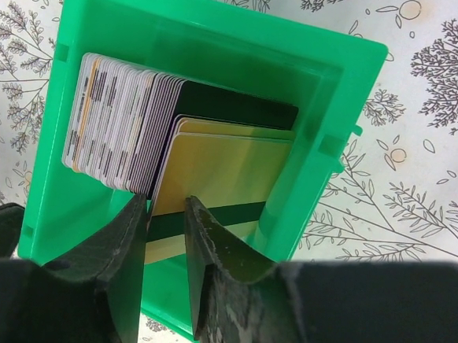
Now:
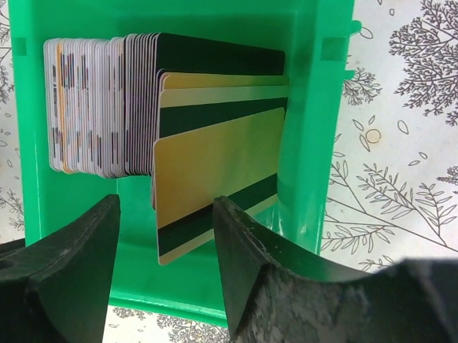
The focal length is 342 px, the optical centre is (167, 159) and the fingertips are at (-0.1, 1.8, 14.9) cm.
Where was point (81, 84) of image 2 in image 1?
[107, 101]
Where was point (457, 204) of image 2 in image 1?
out of view
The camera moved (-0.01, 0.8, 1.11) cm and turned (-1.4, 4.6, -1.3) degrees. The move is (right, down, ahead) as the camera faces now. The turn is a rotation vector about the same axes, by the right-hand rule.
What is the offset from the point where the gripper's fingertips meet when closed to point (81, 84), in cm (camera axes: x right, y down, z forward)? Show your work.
Same point in image 1: (107, 101)
Lens distortion: small
With the camera's turn undone = (107, 101) rotated by (1.4, -4.6, 1.3) degrees = (79, 90)
Disparity in y = 90 - 84 = 6 px, too small to triangulate
Estimated depth ~ 13.1 cm
Right of the camera = (x - centre x) * depth / focal length = (81 - 167) * 13.1 / 342 = -3.3 cm
Down from the camera = (y - centre y) * depth / focal length = (84 - 159) * 13.1 / 342 = -2.9 cm
Offset = (right, down, depth) - fingertips = (-3.3, -2.9, 13.1) - (-0.1, 1.8, 14.9) = (-3.2, -4.7, -1.8) cm
Between the fingers? no
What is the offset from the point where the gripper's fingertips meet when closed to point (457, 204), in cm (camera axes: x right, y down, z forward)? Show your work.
Same point in image 1: out of view, so can't triangulate
Estimated depth ~ 17.3 cm
Right of the camera ~ 14.9 cm
Down from the camera ~ 2.3 cm
Offset = (right, down, depth) - fingertips = (14.9, 2.3, 17.3) - (-0.1, 1.8, 14.9) = (15.0, 0.5, 2.4) cm
Between the fingers? no
